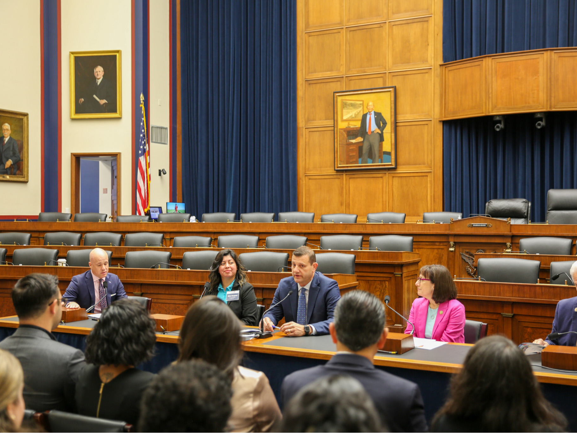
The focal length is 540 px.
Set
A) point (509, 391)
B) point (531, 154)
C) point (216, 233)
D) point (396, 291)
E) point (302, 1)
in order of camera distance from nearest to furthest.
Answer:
point (509, 391) < point (396, 291) < point (216, 233) < point (531, 154) < point (302, 1)

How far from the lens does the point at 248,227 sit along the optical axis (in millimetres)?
7049

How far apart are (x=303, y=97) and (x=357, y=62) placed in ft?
3.87

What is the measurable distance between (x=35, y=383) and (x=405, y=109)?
8296 millimetres

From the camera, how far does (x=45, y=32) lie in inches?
394

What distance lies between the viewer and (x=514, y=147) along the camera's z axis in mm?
8696

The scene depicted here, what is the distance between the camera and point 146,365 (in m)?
3.13

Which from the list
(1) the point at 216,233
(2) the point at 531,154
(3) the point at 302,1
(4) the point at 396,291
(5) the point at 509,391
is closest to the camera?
(5) the point at 509,391

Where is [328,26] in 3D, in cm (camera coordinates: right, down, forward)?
(72, -345, 992)

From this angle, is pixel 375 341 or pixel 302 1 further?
pixel 302 1

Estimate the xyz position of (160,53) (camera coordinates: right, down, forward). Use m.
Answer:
(-2.54, -3.23, 10.74)

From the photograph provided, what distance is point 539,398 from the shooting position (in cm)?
141

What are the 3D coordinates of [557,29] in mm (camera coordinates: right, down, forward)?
(4087, -2839, 8311)

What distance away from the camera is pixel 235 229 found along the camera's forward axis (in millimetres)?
7003

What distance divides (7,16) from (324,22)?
18.2ft

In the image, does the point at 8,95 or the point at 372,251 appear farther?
the point at 8,95

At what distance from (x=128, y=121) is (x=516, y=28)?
6855 millimetres

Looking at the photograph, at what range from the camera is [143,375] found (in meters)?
1.73

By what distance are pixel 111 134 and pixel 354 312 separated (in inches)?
373

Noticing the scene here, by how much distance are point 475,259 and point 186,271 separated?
2.91 m

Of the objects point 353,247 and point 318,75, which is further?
point 318,75

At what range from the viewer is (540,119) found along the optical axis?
8.02 meters

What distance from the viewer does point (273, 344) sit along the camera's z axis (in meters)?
2.79
